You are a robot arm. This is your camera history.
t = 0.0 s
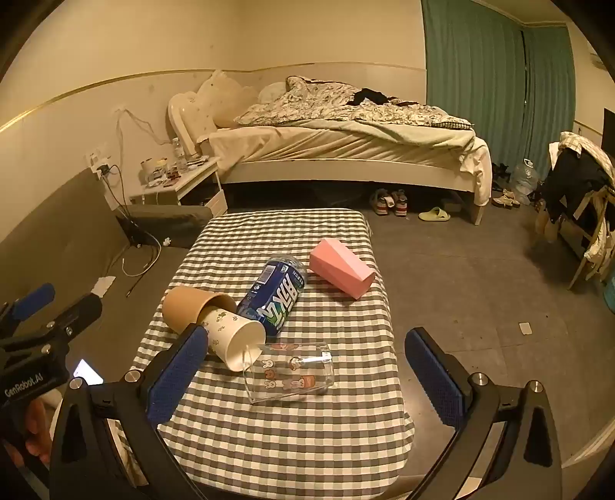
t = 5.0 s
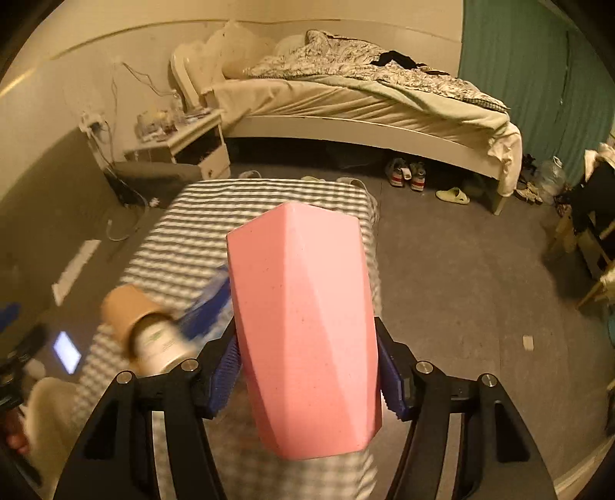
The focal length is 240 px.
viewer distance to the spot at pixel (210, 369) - 7.0 centimeters
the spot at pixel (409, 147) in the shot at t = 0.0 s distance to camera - 119.3 centimeters
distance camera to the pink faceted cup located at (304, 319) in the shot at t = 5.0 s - 7.9 centimeters
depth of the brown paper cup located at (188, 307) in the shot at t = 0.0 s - 27.3 centimeters
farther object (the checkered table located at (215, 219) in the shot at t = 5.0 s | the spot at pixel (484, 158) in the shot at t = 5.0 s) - the spot at pixel (484, 158) in the shot at t = 5.0 s
